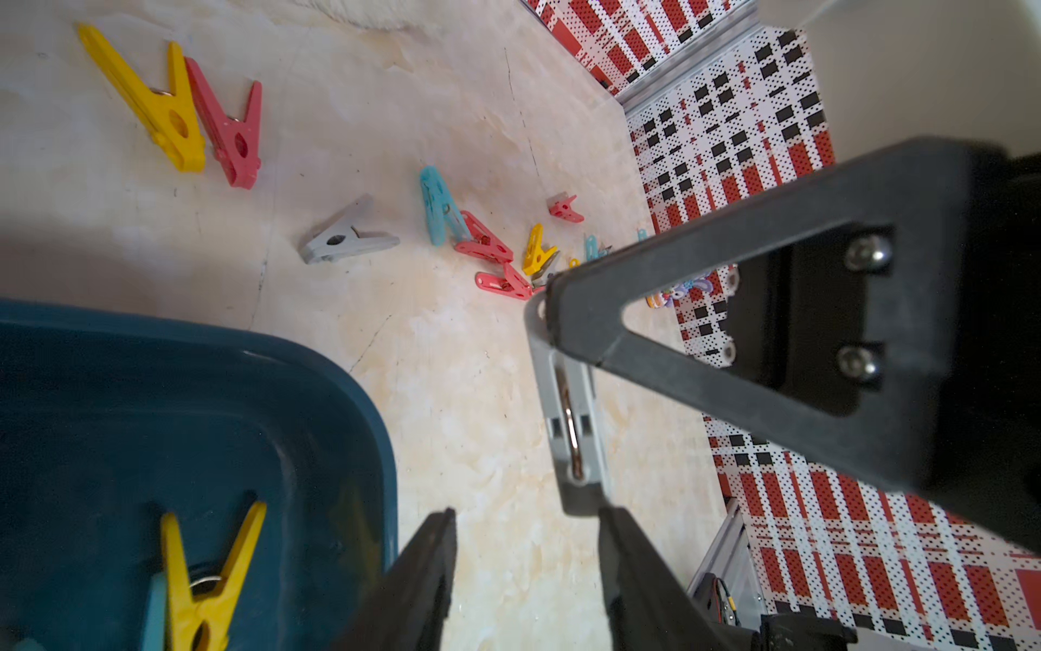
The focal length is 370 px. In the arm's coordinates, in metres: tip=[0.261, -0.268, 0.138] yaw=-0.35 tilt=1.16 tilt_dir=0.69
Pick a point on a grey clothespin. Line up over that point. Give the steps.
Grey clothespin: pixel (341, 240)
Where the gripper would land: (400, 523)
Offset right in the image: about -0.024 m
Offset up in the image: about 0.131 m
Image right, in the arm's axes = (cos(yaw), sin(yaw)) = (cos(-0.35), sin(-0.35)) = (0.939, -0.343)
Image up, in the arm's axes = (-sin(yaw), cos(yaw)) = (0.343, 0.939)
Move = offset right * image right + offset up * image up = -0.024 * (0.939, -0.343) + 0.131 * (0.343, 0.939) = (0.022, 0.131) m
Goal = tip + move = (0.261, -0.268) + (0.022, 0.131) = (0.283, -0.137) m
Length of the move = sqrt(0.022^2 + 0.131^2) = 0.133 m
Lined up already (within 0.02 m)? 0.133 >= 0.02, so no
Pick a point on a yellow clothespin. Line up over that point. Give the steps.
Yellow clothespin: pixel (164, 112)
Where the gripper would land: (400, 523)
Offset right in the image: about -0.103 m
Offset up in the image: about 0.145 m
Image right, in the arm's axes = (cos(yaw), sin(yaw)) = (cos(-0.35), sin(-0.35)) = (0.939, -0.343)
Image up, in the arm's axes = (-sin(yaw), cos(yaw)) = (0.343, 0.939)
Move = offset right * image right + offset up * image up = -0.103 * (0.939, -0.343) + 0.145 * (0.343, 0.939) = (-0.047, 0.171) m
Goal = tip + move = (0.261, -0.268) + (-0.047, 0.171) = (0.214, -0.097) m
Length of the move = sqrt((-0.047)^2 + 0.171^2) = 0.177 m
Lined up already (within 0.02 m)? 0.177 >= 0.02, so no
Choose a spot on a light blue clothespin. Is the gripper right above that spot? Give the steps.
Light blue clothespin: pixel (442, 213)
Where the gripper would land: (400, 523)
Offset right in the image: about 0.036 m
Offset up in the image: about 0.185 m
Image right, in the arm's axes = (cos(yaw), sin(yaw)) = (cos(-0.35), sin(-0.35)) = (0.939, -0.343)
Image up, in the arm's axes = (-sin(yaw), cos(yaw)) = (0.343, 0.939)
Move = offset right * image right + offset up * image up = 0.036 * (0.939, -0.343) + 0.185 * (0.343, 0.939) = (0.097, 0.161) m
Goal = tip + move = (0.261, -0.268) + (0.097, 0.161) = (0.358, -0.107) m
Length of the move = sqrt(0.097^2 + 0.161^2) = 0.188 m
Lined up (within 0.02 m)? 0.188 >= 0.02, so no
